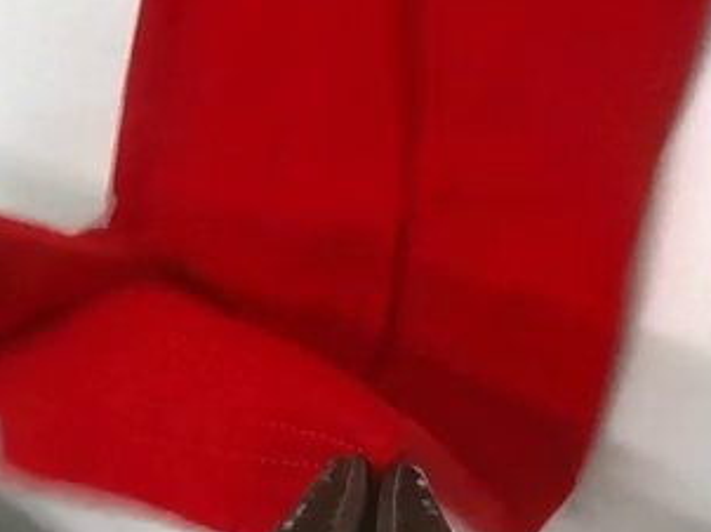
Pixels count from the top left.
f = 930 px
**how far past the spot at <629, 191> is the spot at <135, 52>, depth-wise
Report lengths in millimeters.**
approx. 99 millimetres

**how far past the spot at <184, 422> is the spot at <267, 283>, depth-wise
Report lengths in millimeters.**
approx. 69 millimetres

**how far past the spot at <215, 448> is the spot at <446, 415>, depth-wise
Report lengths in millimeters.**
approx. 33 millimetres

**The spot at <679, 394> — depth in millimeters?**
approx. 215 millimetres

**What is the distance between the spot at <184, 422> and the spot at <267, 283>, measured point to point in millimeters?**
approx. 77 millimetres

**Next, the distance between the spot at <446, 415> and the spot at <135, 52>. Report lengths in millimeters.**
approx. 161 millimetres

